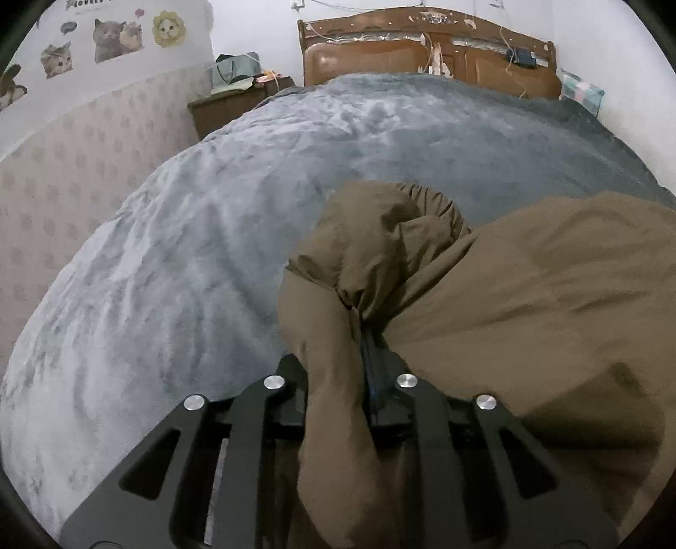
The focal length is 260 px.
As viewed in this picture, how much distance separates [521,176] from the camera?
346mm

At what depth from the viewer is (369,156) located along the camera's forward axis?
386mm

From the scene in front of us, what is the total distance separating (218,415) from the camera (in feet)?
0.220

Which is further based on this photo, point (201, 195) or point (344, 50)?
point (344, 50)

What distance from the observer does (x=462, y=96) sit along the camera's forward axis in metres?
0.871

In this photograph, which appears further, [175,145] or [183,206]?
[175,145]

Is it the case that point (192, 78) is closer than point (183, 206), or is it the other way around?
point (183, 206)

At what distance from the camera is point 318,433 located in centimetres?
6.7

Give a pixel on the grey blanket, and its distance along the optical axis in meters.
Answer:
(190,254), 0.236 meters

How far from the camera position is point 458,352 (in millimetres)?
112

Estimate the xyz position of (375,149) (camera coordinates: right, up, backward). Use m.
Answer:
(0.062, 0.208, -0.414)

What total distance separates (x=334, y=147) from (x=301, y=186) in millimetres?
158

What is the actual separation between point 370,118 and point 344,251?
59.8 cm

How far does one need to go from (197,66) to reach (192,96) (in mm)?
260

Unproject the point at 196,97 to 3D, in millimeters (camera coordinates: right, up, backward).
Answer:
(-993, 1204, -1325)

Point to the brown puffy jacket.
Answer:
[528, 296]

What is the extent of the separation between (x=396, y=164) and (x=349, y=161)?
0.072 m

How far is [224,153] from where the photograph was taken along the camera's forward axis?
0.448 meters

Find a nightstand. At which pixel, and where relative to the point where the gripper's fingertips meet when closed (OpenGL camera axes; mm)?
[236, 105], offset (-607, 1005, -1107)

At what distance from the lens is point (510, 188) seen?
12.39 inches
